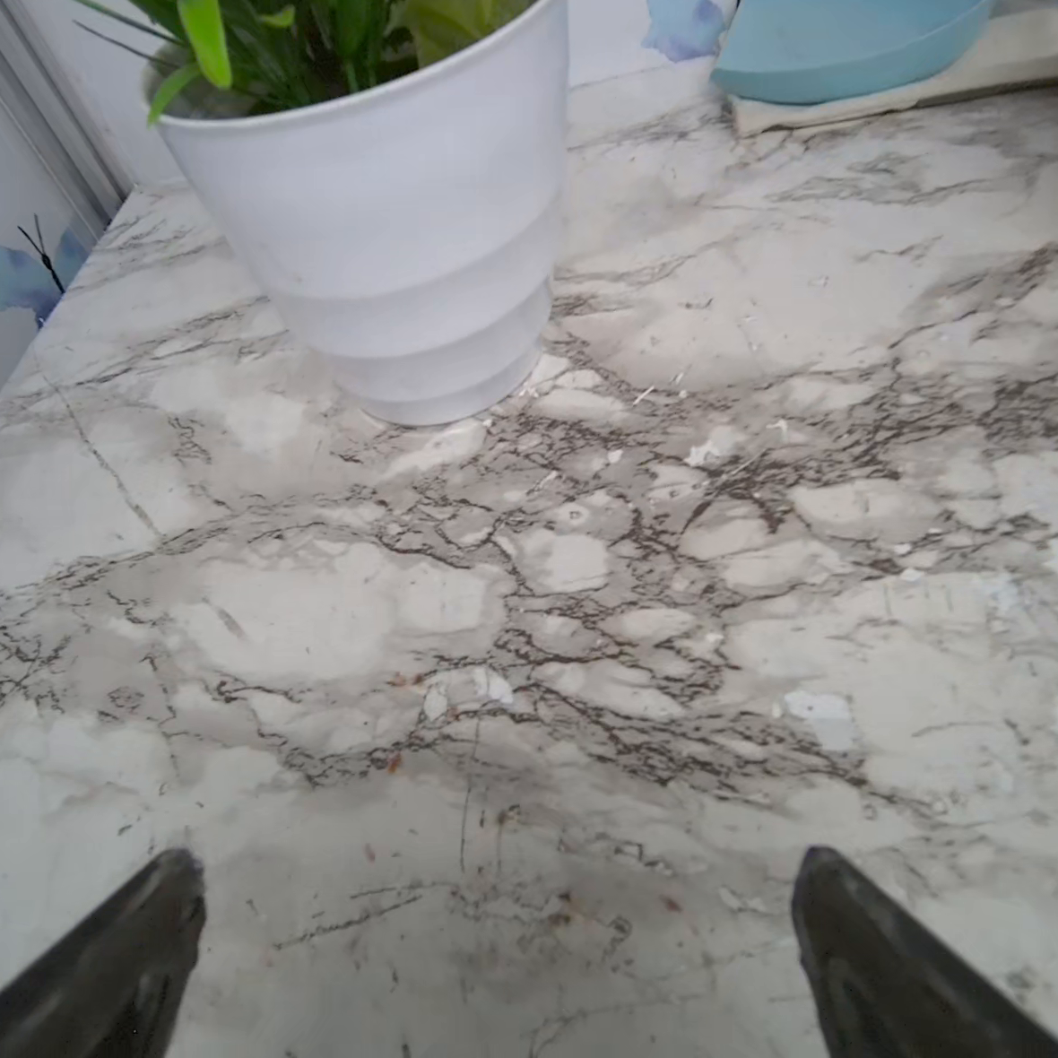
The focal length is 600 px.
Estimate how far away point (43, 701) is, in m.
0.204
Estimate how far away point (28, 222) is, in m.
0.419
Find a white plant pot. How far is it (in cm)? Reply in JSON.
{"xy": [389, 243], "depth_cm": 16.8}
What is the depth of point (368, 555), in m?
0.212
